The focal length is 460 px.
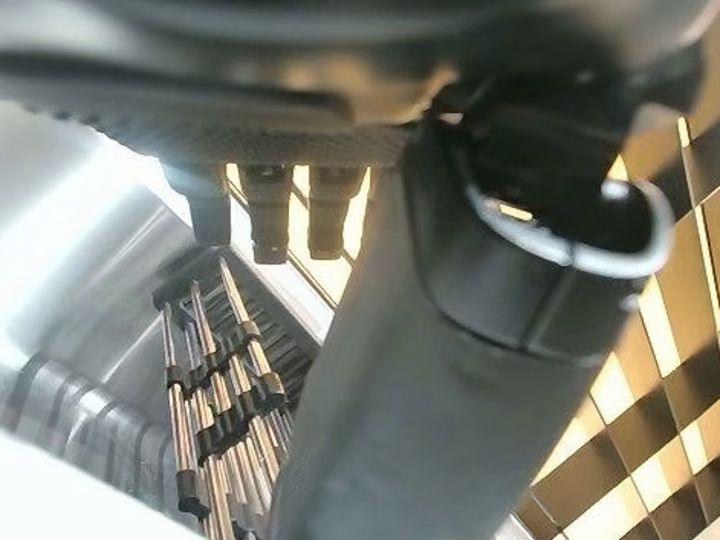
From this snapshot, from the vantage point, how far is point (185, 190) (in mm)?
111

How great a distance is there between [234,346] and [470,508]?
244mm

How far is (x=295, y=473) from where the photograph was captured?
8.3cm

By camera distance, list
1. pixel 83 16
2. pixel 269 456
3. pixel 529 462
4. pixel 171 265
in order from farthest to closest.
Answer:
pixel 171 265 → pixel 269 456 → pixel 529 462 → pixel 83 16

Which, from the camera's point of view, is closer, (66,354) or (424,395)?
(424,395)

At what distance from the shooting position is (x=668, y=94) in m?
0.058

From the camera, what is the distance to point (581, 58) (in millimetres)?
52

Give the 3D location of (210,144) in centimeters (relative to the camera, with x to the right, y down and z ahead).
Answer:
(-2.3, -1.9, 7.1)

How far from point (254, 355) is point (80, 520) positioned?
7.96 inches

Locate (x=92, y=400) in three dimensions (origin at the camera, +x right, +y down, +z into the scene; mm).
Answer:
(-275, 134, 454)

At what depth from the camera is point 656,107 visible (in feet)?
0.191

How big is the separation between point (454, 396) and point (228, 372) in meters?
0.246

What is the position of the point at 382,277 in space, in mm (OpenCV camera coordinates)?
(3, 1, 61)

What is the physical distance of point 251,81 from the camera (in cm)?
5.3

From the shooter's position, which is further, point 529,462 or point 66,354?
point 66,354

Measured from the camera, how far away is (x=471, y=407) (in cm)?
6.2

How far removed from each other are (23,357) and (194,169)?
456 millimetres

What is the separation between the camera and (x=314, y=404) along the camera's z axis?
7.6 cm

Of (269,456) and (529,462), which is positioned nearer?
(529,462)

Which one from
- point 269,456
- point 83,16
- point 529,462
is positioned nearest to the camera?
point 83,16

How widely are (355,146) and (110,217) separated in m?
0.396

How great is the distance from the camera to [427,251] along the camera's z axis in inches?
2.21
